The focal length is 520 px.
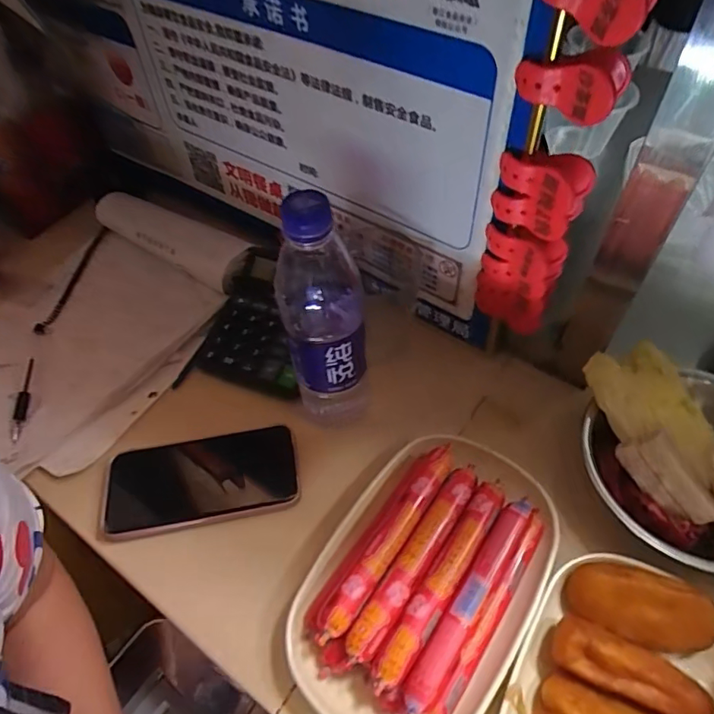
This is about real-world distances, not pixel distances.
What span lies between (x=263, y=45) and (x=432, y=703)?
463mm

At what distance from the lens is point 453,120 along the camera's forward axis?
34.4 cm

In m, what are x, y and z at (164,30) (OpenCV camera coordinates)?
(-0.164, -0.279, 0.447)

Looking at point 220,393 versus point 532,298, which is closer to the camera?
point 532,298

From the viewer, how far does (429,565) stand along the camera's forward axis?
35.6 centimetres

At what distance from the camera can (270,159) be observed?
487 mm

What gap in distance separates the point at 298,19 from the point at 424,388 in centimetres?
31.1

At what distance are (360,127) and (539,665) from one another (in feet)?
1.314

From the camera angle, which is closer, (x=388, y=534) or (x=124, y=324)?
(x=388, y=534)

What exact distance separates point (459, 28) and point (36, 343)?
474mm

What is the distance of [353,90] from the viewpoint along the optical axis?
0.373 m

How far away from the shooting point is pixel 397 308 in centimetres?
51.5

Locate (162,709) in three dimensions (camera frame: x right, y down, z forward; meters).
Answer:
(-0.168, 0.304, 0.452)

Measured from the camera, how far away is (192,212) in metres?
0.593

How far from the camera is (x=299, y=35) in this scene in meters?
0.370

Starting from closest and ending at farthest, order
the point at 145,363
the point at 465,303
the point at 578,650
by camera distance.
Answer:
the point at 578,650 < the point at 465,303 < the point at 145,363

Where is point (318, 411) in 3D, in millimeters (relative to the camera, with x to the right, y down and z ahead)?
(-34, 48, 468)

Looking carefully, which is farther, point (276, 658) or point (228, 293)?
point (228, 293)

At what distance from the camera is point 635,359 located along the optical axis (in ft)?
1.388

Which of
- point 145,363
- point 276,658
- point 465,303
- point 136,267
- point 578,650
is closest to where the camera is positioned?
point 578,650

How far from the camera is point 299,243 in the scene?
0.316 metres

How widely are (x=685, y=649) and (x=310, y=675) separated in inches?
9.65

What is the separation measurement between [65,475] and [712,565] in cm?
49.9
